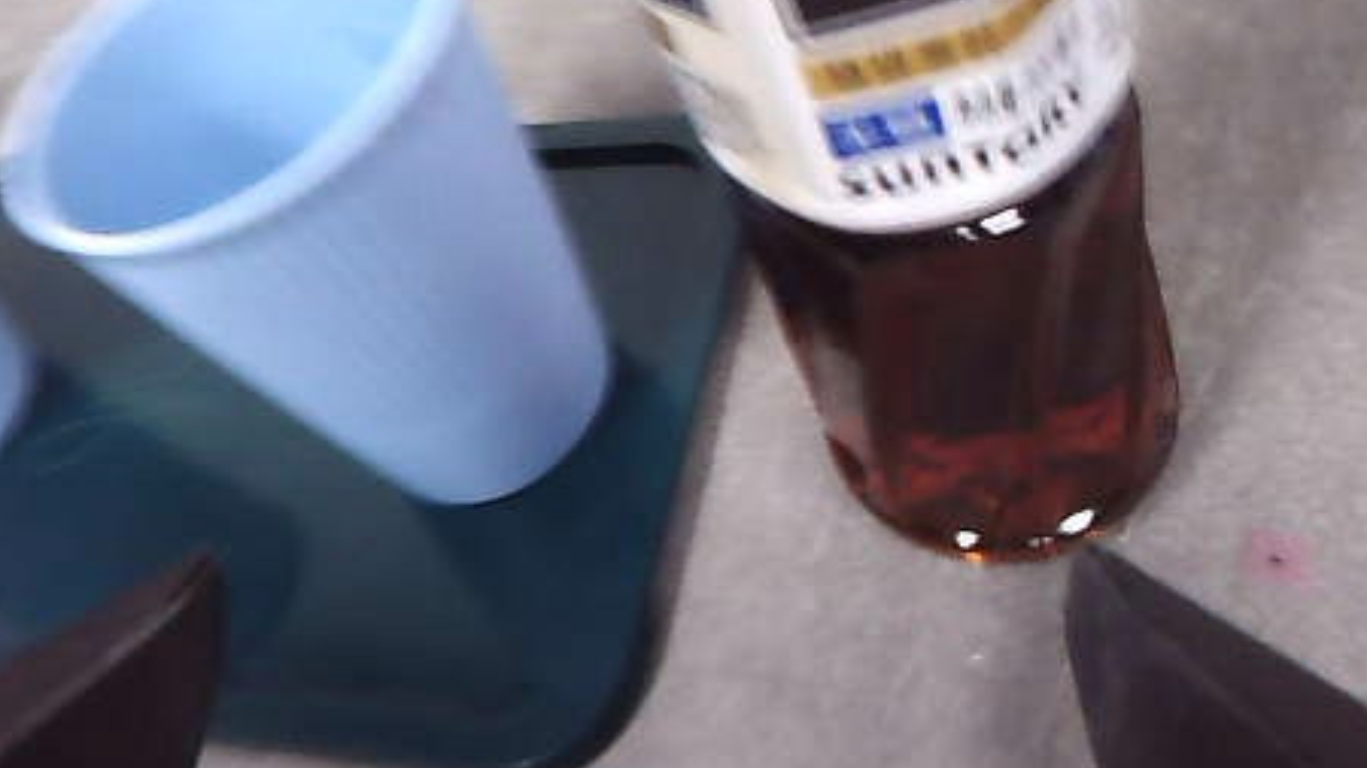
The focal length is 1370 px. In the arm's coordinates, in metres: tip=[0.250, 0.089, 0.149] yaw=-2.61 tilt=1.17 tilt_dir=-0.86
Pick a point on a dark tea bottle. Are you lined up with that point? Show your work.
Dark tea bottle: at (925, 89)
Where the gripper would land if lowered straight down: below the picture
Offset right in the picture ≈ 0.032 m
Offset up in the picture ≈ 0.060 m
Picture right, in the arm's axes = (cos(yaw), sin(yaw)) = (cos(-2.61), sin(-2.61)) = (-0.862, -0.507)
Picture up, in the arm's axes = (-sin(yaw), cos(yaw)) = (0.507, -0.862)
Move = offset right × picture right + offset up × picture up = 0.032 × (-0.862, -0.507) + 0.060 × (0.507, -0.862) = (0.003, -0.068) m
Target = tip + move = (0.250, 0.089) + (0.003, -0.068) = (0.253, 0.021) m
Distance to move = √(0.003² + (-0.068)²) = 0.068 m
Lined up (within 0.02 m)? 0.068 ≥ 0.02, so no
